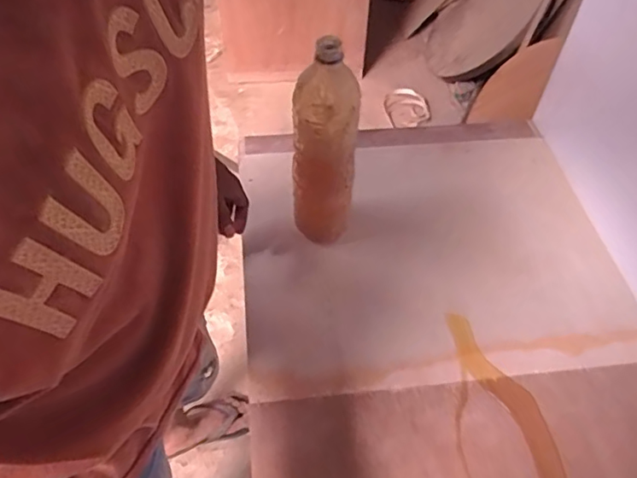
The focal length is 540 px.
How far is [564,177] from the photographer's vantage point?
0.902 m

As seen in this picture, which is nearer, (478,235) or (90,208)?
(90,208)

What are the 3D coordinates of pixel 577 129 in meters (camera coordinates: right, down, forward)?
(0.434, -0.184, 0.904)

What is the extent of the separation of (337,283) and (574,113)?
515 millimetres

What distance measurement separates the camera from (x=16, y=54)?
19.4cm

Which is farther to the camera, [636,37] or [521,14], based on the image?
[521,14]

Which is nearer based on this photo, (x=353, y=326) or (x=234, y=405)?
(x=353, y=326)

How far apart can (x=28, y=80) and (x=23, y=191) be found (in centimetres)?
4.1

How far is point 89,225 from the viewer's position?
0.244 meters

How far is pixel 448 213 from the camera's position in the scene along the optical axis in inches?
34.12

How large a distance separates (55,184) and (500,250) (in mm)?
704

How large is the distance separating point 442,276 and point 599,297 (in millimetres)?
216

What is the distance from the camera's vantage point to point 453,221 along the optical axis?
2.808 feet

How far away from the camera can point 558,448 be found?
63.3cm

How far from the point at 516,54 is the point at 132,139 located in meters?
1.830

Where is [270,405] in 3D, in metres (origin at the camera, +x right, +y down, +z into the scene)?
(-0.059, 0.203, 0.655)

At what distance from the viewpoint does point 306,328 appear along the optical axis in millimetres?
724

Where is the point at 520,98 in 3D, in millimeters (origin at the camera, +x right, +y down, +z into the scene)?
(658, -458, 1759)

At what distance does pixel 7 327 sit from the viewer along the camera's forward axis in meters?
0.221

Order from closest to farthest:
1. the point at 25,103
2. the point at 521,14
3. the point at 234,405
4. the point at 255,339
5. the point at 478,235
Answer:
the point at 25,103 < the point at 255,339 < the point at 478,235 < the point at 234,405 < the point at 521,14

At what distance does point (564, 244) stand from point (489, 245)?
112 mm

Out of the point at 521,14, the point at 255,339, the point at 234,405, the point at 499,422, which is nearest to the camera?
the point at 499,422

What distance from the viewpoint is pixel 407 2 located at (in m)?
2.427
